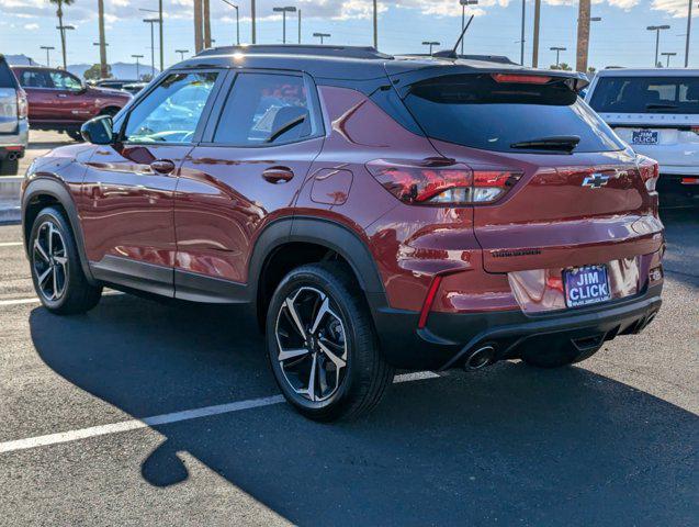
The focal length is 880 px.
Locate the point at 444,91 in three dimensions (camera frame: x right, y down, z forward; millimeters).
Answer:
(430, -774, 3977)

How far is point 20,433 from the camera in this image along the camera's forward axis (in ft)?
13.2

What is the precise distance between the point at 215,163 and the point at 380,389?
4.91 feet

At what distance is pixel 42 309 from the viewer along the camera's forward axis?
20.9ft

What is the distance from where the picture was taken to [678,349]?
5.56 metres

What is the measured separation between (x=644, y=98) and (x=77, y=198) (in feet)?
25.2

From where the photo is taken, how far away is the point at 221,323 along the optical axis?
6027 mm

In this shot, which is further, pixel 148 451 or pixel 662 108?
pixel 662 108

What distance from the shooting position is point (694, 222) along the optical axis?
11453 mm

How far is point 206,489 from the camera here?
3.50m

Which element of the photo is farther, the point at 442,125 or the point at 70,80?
the point at 70,80

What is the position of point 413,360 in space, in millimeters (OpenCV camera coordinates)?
(273, 416, 3779)

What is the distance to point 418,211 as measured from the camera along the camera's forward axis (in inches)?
144

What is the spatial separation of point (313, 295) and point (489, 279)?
3.08 ft

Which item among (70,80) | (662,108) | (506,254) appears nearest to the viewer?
(506,254)

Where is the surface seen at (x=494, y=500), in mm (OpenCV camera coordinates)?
(565, 922, 3439)

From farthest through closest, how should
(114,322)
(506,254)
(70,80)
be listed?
(70,80) → (114,322) → (506,254)

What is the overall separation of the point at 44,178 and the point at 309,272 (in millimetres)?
2747

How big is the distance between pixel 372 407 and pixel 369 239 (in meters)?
0.83

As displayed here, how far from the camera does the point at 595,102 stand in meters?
11.1

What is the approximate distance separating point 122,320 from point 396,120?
3.03m

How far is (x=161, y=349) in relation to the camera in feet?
17.8

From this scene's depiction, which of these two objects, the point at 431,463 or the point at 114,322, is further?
the point at 114,322
